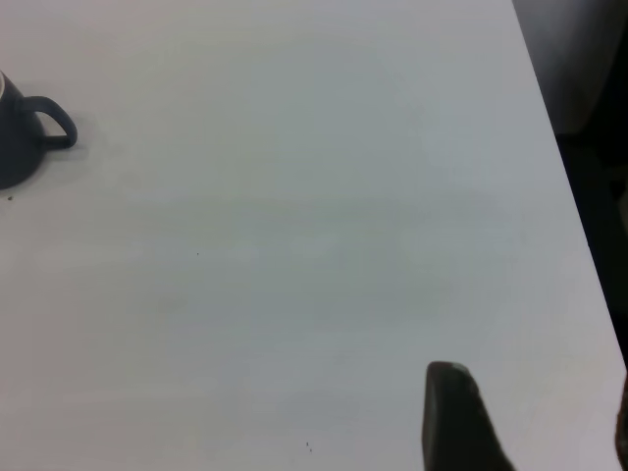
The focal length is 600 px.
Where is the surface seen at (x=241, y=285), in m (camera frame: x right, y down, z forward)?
(-0.056, 0.038, 0.505)

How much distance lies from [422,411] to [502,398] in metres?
0.063

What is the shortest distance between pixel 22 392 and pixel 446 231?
371 mm

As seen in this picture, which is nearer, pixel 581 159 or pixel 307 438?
pixel 307 438

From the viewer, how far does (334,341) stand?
0.482 metres

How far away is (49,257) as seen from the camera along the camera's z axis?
0.517 meters

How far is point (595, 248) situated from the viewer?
72.6 centimetres

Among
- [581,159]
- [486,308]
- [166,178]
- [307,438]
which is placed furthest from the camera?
[581,159]

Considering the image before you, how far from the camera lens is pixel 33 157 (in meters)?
0.544

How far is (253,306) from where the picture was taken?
19.53 inches

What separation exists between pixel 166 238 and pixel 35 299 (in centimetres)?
11.6

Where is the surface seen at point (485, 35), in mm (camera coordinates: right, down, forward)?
(187, -217, 638)

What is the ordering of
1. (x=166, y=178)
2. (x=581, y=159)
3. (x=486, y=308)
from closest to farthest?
(x=486, y=308) < (x=166, y=178) < (x=581, y=159)

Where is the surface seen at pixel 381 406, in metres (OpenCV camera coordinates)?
(0.055, 0.127, 0.458)

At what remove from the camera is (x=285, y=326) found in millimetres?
488

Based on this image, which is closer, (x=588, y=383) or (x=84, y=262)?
(x=588, y=383)

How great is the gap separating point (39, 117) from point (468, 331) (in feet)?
1.446

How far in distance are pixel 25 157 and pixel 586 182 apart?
0.653 m

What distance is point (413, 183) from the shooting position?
1.813 ft

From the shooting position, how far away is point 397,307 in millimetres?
496

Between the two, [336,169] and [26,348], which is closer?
[26,348]

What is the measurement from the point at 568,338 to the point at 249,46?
418 millimetres

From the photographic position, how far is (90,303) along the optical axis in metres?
0.497
